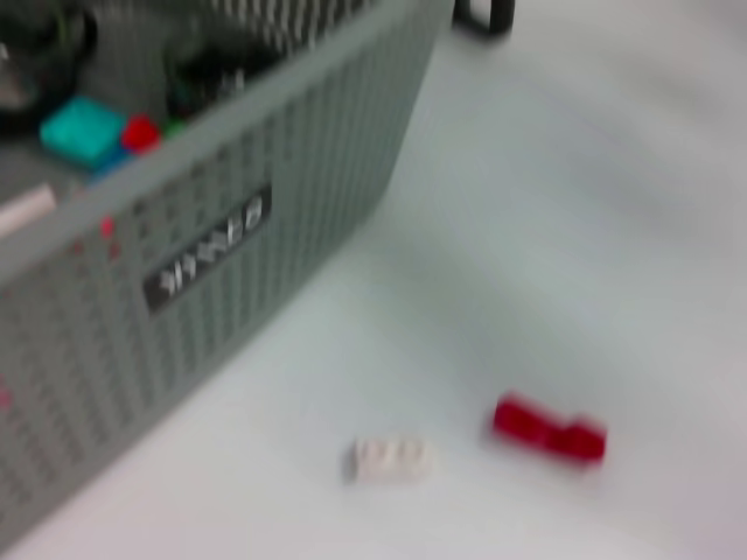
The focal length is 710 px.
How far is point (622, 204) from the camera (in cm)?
41.8
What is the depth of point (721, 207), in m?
0.430
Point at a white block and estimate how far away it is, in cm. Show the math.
Position in the image: (391, 456)
Edges: (394, 438), (394, 481)
Size in the image = 481 - 438 = 43 px
Real size ~ 1.8 cm
Distance = focal length * real size / size in the image = 710 * 1.8 / 43 = 29.7 cm
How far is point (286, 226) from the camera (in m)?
0.275
